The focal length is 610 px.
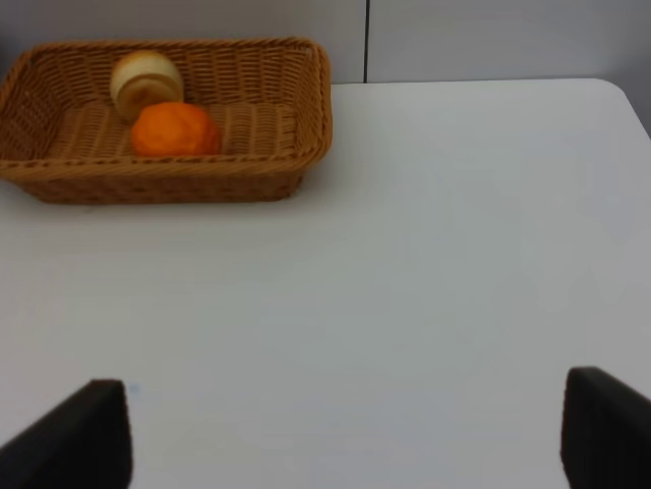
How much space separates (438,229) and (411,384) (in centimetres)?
15.2

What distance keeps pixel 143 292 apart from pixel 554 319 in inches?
12.29

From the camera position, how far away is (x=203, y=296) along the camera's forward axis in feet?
1.562

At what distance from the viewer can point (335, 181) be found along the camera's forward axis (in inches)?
22.19

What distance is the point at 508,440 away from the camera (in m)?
0.393

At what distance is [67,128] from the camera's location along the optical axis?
0.612 meters

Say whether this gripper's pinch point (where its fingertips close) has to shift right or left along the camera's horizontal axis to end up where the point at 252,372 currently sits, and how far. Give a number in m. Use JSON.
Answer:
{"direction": "left", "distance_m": 0.054}

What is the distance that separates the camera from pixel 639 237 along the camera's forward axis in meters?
0.510

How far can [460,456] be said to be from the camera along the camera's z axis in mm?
387

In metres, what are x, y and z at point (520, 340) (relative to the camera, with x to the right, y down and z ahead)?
(0.142, 0.066, 0.443)

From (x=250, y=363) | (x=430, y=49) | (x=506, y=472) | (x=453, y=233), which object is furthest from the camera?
(x=430, y=49)

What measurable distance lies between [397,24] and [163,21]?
0.762 ft

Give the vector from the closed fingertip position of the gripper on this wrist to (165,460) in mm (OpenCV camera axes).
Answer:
(-104, 103, 269)

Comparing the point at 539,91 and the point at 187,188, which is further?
the point at 539,91

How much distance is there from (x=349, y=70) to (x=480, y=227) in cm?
24.2

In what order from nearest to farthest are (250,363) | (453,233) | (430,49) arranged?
(250,363)
(453,233)
(430,49)

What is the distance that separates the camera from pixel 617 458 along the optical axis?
99mm

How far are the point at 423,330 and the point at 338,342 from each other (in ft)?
0.209

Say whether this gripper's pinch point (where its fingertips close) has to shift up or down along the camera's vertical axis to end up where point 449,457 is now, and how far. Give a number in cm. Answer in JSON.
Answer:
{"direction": "down", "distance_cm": 10.0}

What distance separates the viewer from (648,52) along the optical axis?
0.645 metres

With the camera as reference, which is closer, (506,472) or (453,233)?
(506,472)

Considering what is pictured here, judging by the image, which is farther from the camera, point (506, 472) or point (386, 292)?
point (386, 292)

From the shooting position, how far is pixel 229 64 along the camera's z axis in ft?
2.018

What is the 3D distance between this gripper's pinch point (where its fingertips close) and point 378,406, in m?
0.302

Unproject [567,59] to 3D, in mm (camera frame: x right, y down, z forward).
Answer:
(256, -198, 650)

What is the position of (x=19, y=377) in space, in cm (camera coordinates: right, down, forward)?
(-21.1, 8.9, 43.1)

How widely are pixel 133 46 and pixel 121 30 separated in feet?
0.112
